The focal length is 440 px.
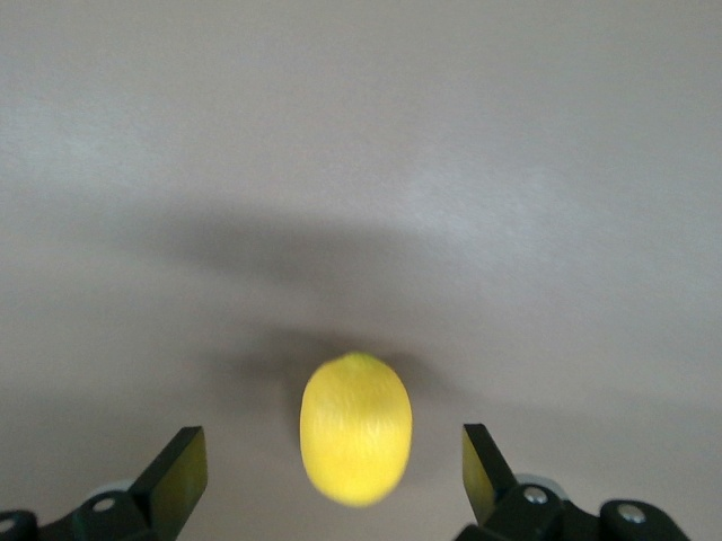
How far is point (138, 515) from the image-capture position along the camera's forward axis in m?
0.100

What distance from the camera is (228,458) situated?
0.246 metres

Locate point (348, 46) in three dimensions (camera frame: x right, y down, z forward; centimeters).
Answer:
(-0.8, -11.3, 21.7)

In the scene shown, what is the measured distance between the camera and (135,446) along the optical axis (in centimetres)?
25.1

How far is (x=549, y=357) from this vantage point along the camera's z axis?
0.750 feet

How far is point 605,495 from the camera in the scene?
0.765ft

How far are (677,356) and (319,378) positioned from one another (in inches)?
7.17

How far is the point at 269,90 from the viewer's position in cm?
22.2

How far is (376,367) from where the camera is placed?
0.707ft

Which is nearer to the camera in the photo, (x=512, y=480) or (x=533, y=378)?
(x=512, y=480)

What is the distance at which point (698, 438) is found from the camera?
0.734 ft

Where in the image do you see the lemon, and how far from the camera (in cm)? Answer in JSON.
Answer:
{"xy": [355, 427], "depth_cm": 19.5}

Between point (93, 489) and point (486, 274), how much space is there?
0.843 feet

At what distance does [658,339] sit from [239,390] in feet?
0.734

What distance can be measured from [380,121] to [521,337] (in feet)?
0.439

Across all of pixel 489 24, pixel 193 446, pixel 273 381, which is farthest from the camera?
pixel 273 381

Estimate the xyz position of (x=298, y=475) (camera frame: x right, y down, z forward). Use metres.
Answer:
(-0.037, 0.115, 0.246)

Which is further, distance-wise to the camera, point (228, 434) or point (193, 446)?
point (228, 434)
